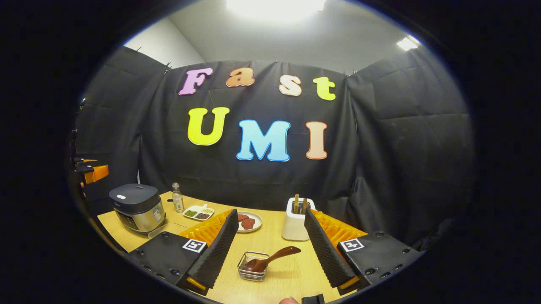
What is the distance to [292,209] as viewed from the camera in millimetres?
532

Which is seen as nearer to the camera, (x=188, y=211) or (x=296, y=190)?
(x=188, y=211)

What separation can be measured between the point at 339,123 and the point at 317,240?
3.589 ft

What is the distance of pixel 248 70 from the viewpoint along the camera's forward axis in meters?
0.963

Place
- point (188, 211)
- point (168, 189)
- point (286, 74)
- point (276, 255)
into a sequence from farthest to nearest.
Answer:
1. point (286, 74)
2. point (168, 189)
3. point (188, 211)
4. point (276, 255)

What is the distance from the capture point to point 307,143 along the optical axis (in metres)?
0.987

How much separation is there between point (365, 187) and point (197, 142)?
1.278 meters

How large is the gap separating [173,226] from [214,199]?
19.29 inches

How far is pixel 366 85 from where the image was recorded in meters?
0.768

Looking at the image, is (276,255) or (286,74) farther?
(286,74)

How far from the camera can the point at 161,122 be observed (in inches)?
34.23

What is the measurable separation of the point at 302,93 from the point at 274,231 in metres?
1.104

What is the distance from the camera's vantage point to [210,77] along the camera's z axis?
929 mm

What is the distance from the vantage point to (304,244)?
44.4cm

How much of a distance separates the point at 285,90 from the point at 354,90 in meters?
0.630

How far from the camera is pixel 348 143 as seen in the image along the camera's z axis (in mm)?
940

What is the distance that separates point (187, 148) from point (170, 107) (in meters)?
0.494

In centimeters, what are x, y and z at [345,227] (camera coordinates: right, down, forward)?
(6.2, 7.0, 8.5)

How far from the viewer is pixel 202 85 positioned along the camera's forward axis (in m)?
0.920

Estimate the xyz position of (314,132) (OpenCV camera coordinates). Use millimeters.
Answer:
(321, -186, 984)

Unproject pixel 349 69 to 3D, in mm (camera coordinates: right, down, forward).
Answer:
(979, -1212, 1190)

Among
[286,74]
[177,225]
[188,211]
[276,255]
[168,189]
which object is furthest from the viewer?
[286,74]

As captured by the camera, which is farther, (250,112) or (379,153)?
(250,112)
